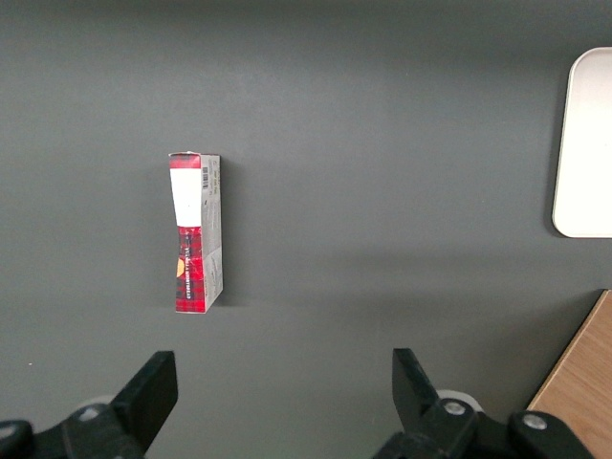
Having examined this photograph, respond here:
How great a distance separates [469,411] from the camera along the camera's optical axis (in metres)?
0.097

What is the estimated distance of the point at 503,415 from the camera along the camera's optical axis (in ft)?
2.091

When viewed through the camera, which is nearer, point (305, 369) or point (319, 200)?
point (319, 200)

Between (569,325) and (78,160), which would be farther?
(569,325)

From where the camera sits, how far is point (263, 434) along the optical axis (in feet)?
2.002

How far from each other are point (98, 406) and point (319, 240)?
458 millimetres

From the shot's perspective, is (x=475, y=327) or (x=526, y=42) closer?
(x=526, y=42)

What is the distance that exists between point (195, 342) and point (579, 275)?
598mm

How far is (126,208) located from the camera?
53.9 centimetres

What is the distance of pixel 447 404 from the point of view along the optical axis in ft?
0.327

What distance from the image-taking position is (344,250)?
553mm

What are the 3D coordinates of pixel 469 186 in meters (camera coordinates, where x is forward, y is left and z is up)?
(0.534, -0.232, 0.069)

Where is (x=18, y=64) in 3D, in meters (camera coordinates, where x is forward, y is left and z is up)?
(0.501, 0.393, 0.230)

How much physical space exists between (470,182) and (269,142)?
0.967 ft

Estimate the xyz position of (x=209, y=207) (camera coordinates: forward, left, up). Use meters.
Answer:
(0.480, 0.128, 0.034)

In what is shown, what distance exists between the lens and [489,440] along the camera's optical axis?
0.093 m

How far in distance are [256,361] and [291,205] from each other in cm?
25.5

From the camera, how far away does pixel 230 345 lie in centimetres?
58.1

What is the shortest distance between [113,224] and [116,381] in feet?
0.896

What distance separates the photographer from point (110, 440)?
0.085 meters

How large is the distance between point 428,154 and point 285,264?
26.1cm
